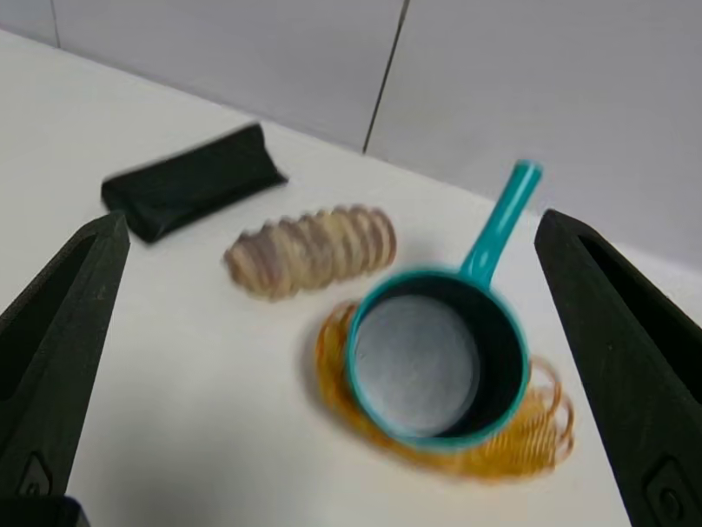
1. Any idea how far the white table @ [189, 423] is from the black folded pouch @ [194, 180]? A rough figure will do.
0.23 meters.
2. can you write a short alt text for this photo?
a teal pan resting on a golden-brown woven-looking item, next to a ridged brown-and-cream object and a black pouch on a white surface.
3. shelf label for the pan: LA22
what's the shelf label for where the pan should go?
LA22
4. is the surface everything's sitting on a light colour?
yes, it is
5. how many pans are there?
just one
